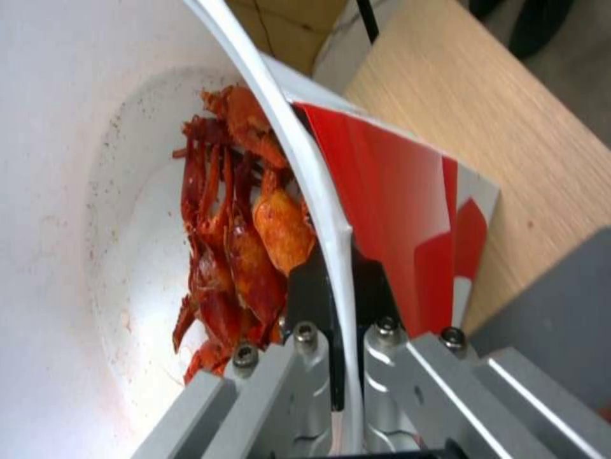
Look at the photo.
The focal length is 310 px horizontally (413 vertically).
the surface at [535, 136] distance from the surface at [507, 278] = 119 mm
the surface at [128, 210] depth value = 208 mm
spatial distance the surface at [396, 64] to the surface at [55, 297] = 440 mm
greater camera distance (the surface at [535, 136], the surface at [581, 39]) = the surface at [581, 39]
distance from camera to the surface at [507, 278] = 339 mm
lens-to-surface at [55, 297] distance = 195 mm
